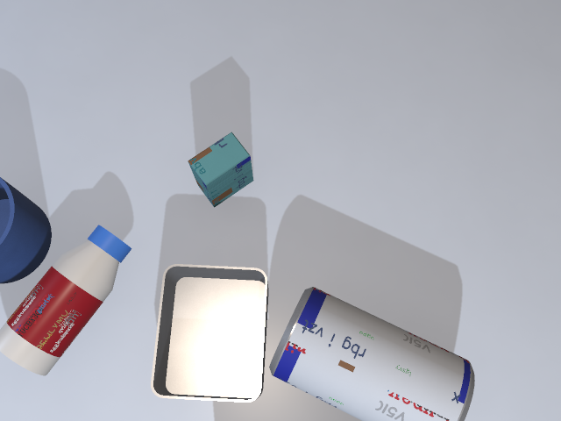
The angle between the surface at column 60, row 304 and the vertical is 70°.
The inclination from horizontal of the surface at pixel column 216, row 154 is 0°.
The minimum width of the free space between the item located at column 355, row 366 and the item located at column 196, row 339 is 4 millimeters.
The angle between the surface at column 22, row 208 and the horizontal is 89°.
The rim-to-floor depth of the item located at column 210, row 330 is 41 millimeters.
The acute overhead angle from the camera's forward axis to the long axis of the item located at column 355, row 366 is 64°.
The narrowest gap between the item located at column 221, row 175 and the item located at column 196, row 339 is 55 millimeters.
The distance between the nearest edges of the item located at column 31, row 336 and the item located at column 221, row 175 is 69 millimeters.
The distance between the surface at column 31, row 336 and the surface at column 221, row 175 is 167 millimeters.
